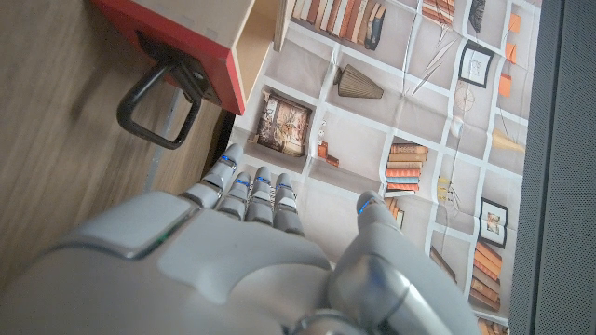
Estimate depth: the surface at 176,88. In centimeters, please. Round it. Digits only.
26
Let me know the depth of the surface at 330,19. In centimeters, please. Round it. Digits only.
53
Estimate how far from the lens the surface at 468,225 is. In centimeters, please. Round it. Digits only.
56
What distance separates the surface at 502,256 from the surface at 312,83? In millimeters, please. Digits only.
682
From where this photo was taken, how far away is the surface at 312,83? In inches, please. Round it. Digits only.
20
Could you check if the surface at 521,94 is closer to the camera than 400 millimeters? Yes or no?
No.
